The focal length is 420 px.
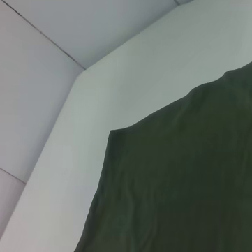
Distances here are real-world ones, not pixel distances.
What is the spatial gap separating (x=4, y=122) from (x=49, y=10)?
0.30 m

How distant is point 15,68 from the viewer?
3.560ft

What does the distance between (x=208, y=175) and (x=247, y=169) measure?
5.9cm

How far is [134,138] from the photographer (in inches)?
28.82

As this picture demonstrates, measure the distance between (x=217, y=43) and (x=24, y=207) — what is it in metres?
0.53

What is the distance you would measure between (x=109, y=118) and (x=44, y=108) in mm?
293

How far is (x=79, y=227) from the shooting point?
69.6 centimetres

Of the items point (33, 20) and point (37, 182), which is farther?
point (33, 20)

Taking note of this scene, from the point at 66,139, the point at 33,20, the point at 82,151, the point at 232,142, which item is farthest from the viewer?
the point at 33,20

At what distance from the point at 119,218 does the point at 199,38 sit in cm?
36.9

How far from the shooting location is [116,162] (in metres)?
0.73

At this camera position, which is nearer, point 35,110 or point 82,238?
point 82,238

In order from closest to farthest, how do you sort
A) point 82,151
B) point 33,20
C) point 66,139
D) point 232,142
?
point 232,142
point 82,151
point 66,139
point 33,20

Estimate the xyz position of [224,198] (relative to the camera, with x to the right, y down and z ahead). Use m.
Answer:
(0.112, 0.083, 0.478)

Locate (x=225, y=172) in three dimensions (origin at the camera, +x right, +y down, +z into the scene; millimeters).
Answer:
(119, 56, 504)

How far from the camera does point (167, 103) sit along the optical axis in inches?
28.47

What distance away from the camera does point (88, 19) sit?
1.07 m

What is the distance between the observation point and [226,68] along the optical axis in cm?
64.6

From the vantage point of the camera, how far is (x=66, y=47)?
116.8cm

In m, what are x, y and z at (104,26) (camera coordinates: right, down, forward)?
(-0.053, -0.251, 1.073)

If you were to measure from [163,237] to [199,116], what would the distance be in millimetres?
191

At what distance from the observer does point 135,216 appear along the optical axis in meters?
0.59

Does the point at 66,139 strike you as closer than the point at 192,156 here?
No
